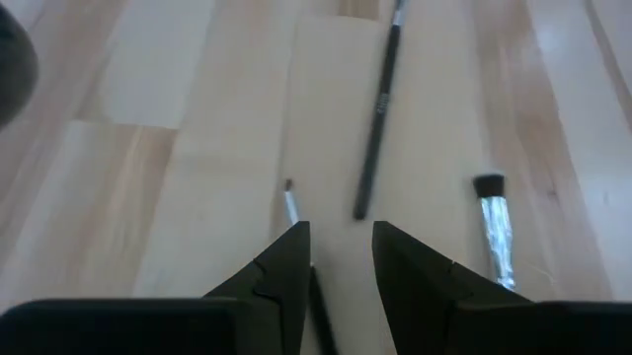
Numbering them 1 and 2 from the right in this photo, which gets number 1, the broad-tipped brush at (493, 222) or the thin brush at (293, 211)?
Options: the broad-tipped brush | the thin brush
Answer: the broad-tipped brush
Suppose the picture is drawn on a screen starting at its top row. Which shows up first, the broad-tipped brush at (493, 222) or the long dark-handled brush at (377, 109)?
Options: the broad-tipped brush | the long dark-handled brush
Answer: the long dark-handled brush
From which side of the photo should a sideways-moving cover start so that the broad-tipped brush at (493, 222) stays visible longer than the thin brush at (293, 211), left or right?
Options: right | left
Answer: left
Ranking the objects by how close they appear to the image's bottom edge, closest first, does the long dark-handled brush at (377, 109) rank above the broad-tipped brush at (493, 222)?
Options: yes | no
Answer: no
